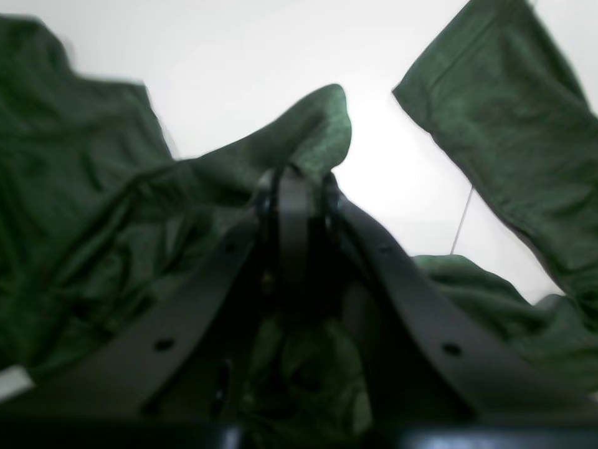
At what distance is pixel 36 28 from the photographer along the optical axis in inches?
9.71

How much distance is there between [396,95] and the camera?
251 millimetres

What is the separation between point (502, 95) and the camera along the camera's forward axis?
0.241 m

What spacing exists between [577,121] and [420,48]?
0.121m

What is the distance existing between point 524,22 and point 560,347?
0.221 m

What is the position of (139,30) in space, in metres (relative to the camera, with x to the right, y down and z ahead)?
(-0.127, -0.155, 0.275)

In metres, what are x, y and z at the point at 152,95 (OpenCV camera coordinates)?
(-0.117, -0.103, 0.274)

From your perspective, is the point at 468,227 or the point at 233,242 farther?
the point at 468,227

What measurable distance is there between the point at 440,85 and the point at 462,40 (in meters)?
0.036

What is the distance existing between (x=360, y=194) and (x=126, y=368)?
22.4 cm

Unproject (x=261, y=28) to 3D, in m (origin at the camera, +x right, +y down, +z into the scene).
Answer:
(-0.029, -0.152, 0.265)

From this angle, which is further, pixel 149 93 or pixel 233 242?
pixel 149 93

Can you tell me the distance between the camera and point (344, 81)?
0.846 ft

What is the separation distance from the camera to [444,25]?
9.72 inches

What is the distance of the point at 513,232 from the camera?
24.7 centimetres

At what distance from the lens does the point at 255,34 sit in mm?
266

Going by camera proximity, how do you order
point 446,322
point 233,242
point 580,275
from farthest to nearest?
1. point 580,275
2. point 233,242
3. point 446,322

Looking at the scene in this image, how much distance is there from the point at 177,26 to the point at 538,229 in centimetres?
31.3

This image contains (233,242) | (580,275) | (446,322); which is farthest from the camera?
(580,275)

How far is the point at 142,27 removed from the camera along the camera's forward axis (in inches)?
10.82

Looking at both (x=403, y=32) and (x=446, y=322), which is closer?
(x=446, y=322)

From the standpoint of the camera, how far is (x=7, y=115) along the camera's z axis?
0.243 meters

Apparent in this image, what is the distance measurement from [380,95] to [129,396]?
0.255m
